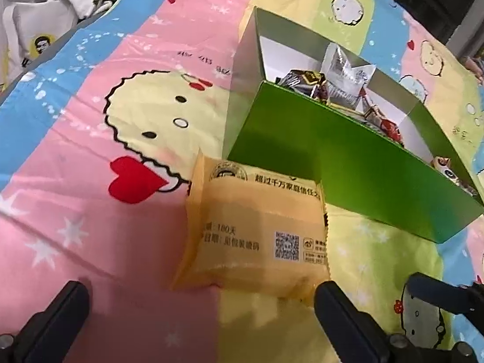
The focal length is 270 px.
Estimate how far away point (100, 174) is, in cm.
13.9
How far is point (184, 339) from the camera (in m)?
0.114
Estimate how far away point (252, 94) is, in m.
0.140
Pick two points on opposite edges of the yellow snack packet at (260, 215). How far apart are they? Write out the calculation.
True span ≈ 6.7 cm
Edges: (250, 292), (267, 170)
Apparent span = √((267 - 250)² + (292 - 170)²) = 123 px
